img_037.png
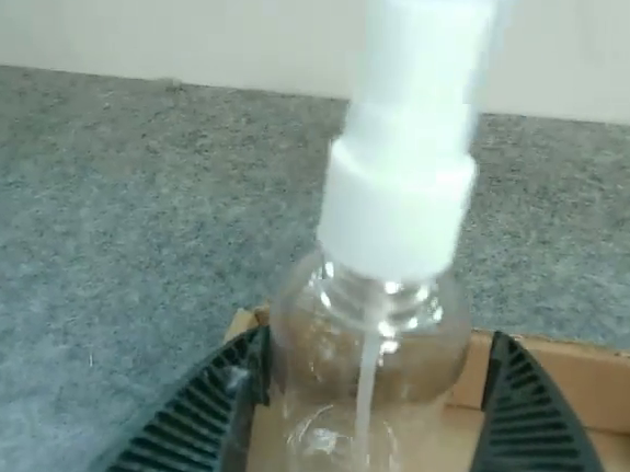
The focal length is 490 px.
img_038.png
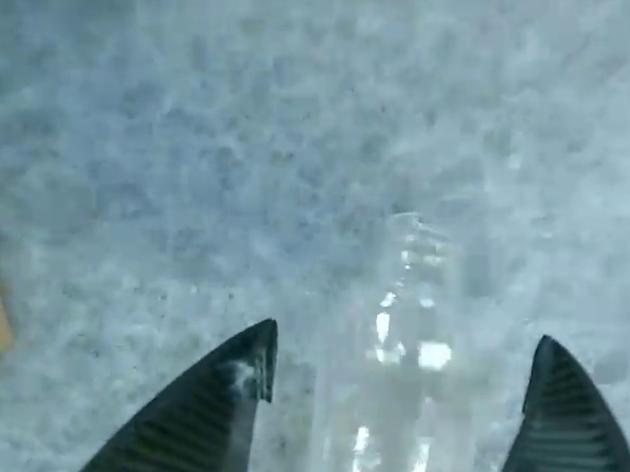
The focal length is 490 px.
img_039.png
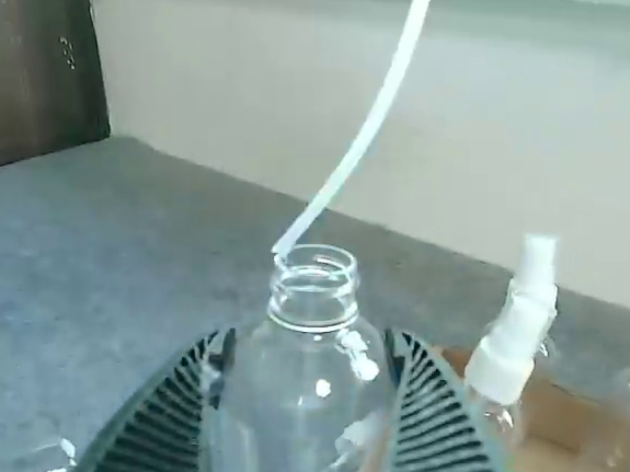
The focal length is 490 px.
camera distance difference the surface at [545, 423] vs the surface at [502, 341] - 11.2 centimetres.
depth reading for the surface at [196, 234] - 50.9 centimetres.
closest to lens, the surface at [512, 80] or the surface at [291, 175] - The surface at [512, 80].
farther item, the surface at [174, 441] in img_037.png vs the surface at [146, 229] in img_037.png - The surface at [146, 229] in img_037.png.
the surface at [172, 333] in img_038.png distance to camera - 14.3 centimetres.
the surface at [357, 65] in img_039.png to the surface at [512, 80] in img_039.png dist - 15.2 centimetres.
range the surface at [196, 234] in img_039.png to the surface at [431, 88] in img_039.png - 27.2 centimetres.
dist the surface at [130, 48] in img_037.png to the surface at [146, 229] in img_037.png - 16.3 centimetres.
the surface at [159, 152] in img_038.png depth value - 12.5 centimetres.
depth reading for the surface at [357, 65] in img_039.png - 50.0 centimetres.
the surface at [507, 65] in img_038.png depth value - 11.7 centimetres.
